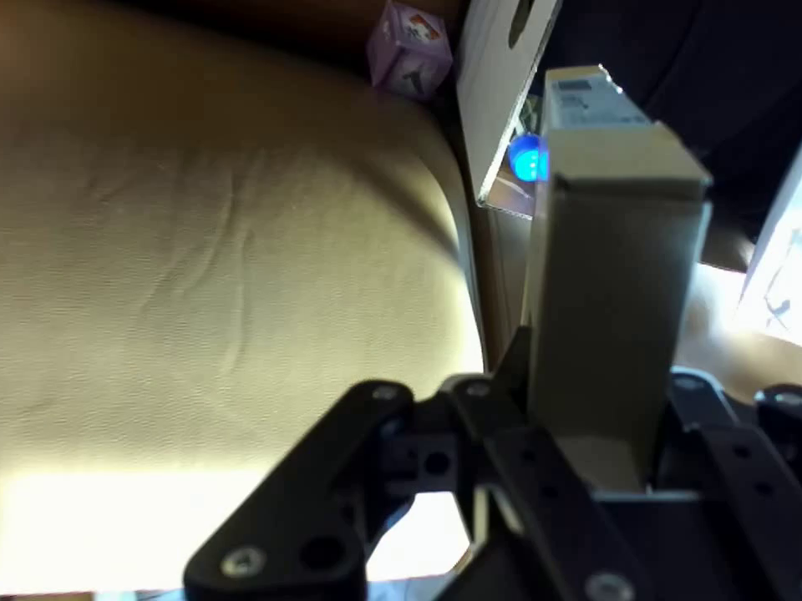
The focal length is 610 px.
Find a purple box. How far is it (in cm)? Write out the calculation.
Pixel: (408, 48)
Edge pixels: (370, 39), (450, 65)
Size in pixels = sqrt((450 - 370)^2 + (65 - 39)^2) = 84 px
True size: about 8.7 cm
Depth = focal length * true size / size in pixels = 610 * 8.7 / 84 = 63.2 cm
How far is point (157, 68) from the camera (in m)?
0.481
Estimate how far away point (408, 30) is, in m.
0.593
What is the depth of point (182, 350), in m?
0.353
